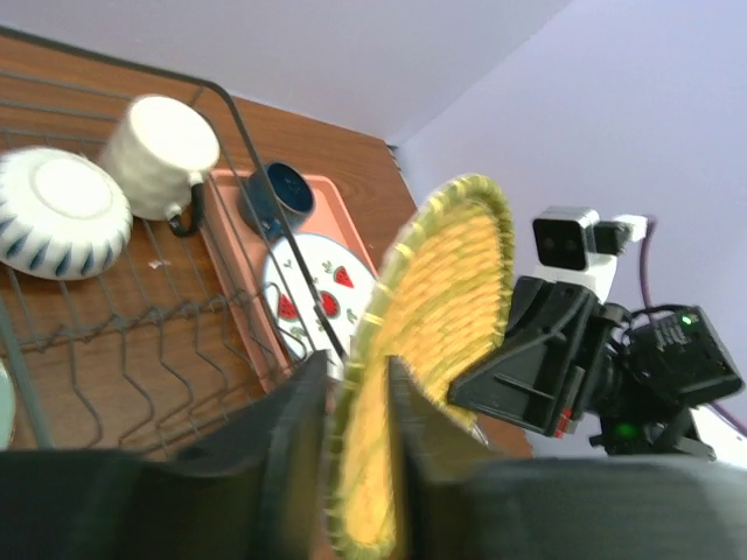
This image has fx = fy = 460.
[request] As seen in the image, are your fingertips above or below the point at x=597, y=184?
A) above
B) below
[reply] B) below
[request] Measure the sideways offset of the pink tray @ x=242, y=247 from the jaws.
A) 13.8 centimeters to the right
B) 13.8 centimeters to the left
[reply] B) 13.8 centimeters to the left
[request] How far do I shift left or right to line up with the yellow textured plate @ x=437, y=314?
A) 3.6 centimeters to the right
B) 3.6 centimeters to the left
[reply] A) 3.6 centimeters to the right
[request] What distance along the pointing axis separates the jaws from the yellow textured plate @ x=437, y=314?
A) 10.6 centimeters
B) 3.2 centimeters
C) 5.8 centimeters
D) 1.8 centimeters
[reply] C) 5.8 centimeters
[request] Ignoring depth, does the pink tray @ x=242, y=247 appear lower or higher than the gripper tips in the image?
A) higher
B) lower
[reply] A) higher
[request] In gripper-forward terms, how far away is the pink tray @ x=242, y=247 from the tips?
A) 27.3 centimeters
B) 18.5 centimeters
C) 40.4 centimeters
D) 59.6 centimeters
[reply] A) 27.3 centimeters
